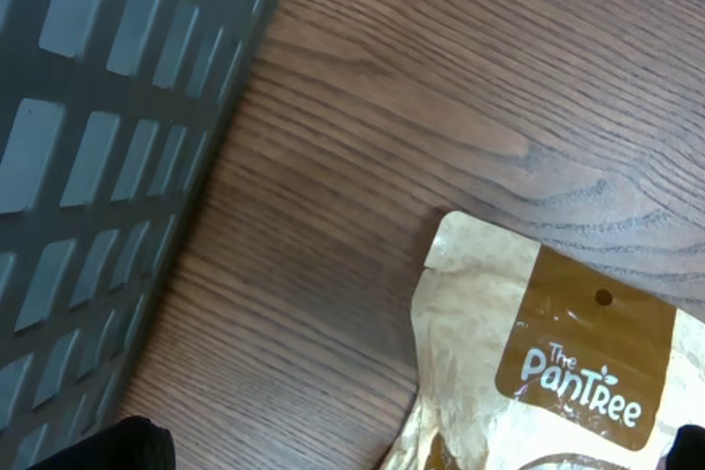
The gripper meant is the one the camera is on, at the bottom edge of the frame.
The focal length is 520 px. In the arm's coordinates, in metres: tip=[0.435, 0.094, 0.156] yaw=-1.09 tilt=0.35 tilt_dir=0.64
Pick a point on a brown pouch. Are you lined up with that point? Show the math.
Brown pouch: pixel (570, 367)
Where the gripper would land: (428, 309)
Error right in the picture ≈ 0.057 m
Error up in the picture ≈ -0.020 m
Picture right, in the arm's axes = (cos(yaw), sin(yaw)) = (cos(-1.09), sin(-1.09)) = (0.462, -0.887)
Picture up, in the arm's axes = (-sin(yaw), cos(yaw)) = (0.887, 0.462)
Move = error right × picture right + error up × picture up = 0.057 × (0.462, -0.887) + (-0.020) × (0.887, 0.462) = (0.009, -0.060) m
New position = tip + move = (0.435, 0.094) + (0.009, -0.060) = (0.444, 0.034) m
Distance to move = √(0.009² + (-0.060)²) = 0.061 m
Lined up (within 0.02 m)? 0.061 ≥ 0.02, so no
